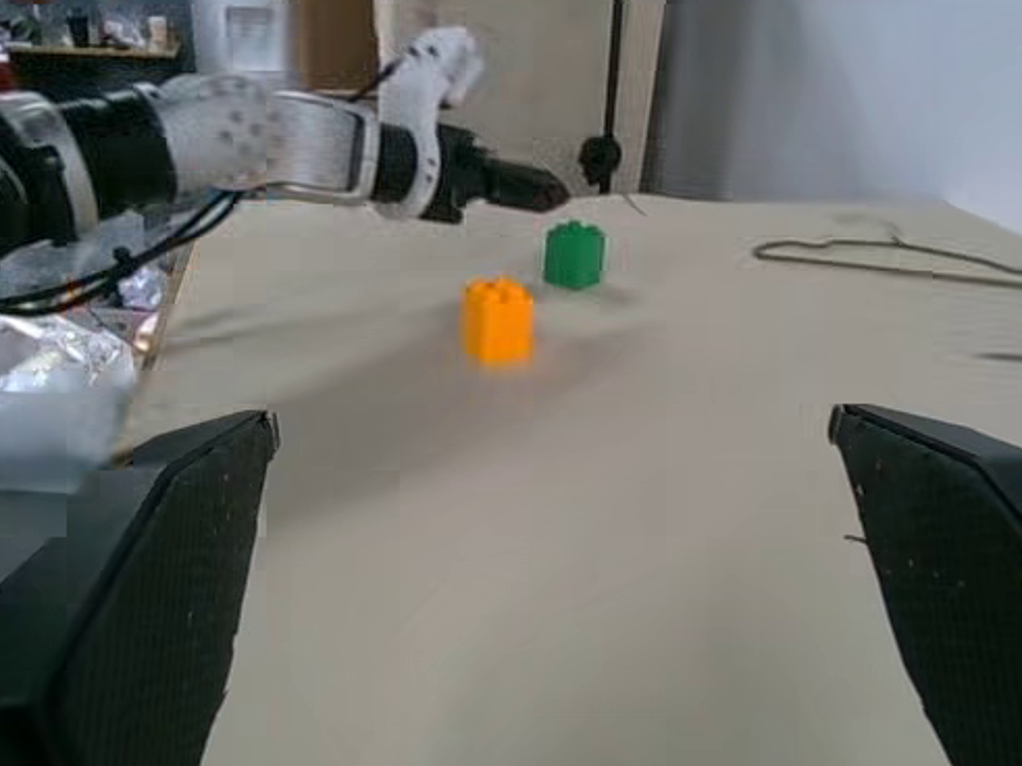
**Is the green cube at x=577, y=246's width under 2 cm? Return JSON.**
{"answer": false}

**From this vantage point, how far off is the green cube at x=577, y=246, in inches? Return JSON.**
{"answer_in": 23.4}

